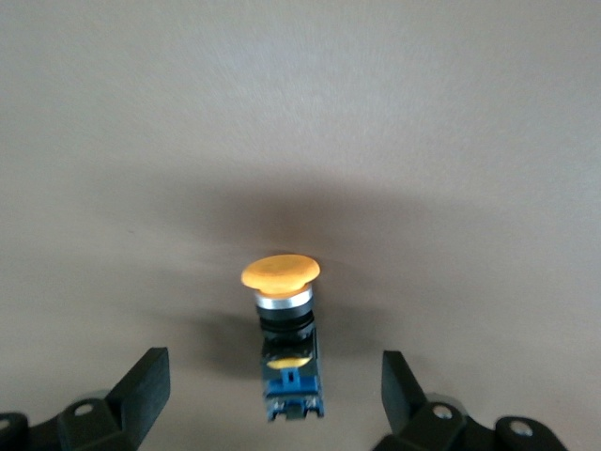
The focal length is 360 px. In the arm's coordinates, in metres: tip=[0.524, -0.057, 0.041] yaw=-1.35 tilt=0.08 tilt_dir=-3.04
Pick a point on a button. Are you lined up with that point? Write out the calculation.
Button: at (282, 319)
Spot straight below the gripper: (280, 342)
Gap right in the picture: about 0.000 m
Gap up in the picture: about 0.011 m
Picture right, in the arm's axes = (cos(yaw), sin(yaw)) = (cos(-1.35), sin(-1.35)) = (0.219, -0.976)
Picture up, in the arm's axes = (-sin(yaw), cos(yaw)) = (0.976, 0.219)
Move = gap right * picture right + gap up * picture up = 0.000 * (0.219, -0.976) + 0.011 * (0.976, 0.219) = (0.011, 0.002) m
New position = tip + move = (0.524, -0.057) + (0.011, 0.002) = (0.535, -0.055) m
Length of the move = sqrt(0.011^2 + 0.002^2) = 0.011 m
Lined up (within 0.02 m)? 0.011 < 0.02, so yes
